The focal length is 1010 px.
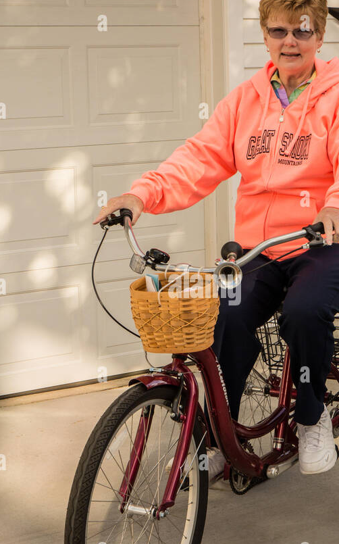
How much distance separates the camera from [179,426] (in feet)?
9.70

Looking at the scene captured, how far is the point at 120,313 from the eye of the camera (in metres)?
5.62

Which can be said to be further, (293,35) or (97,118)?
(97,118)

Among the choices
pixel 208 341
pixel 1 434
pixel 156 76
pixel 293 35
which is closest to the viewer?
pixel 208 341

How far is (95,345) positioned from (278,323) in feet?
7.43

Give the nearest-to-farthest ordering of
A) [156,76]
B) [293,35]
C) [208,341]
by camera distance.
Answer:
1. [208,341]
2. [293,35]
3. [156,76]

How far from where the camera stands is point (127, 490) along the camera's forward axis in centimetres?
278

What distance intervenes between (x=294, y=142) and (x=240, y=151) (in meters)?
0.22

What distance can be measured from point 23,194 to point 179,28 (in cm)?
129

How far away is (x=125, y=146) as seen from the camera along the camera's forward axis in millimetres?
5506

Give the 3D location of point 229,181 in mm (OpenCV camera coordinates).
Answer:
(337, -508, 5697)

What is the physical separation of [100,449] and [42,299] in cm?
276

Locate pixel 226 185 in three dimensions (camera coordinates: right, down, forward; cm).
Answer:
(32, -49, 572)

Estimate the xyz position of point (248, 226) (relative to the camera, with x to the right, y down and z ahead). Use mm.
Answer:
(276, -160, 3514)

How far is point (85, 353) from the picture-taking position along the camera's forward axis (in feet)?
18.0

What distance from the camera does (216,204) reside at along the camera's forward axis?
5.77 m

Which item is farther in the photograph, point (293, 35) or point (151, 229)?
point (151, 229)

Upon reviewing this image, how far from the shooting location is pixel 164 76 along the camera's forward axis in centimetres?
558

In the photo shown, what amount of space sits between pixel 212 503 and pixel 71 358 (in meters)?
1.80

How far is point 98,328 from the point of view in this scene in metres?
5.50

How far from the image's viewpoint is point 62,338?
5.40m

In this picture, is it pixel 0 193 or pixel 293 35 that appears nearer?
pixel 293 35

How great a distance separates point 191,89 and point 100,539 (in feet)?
9.88
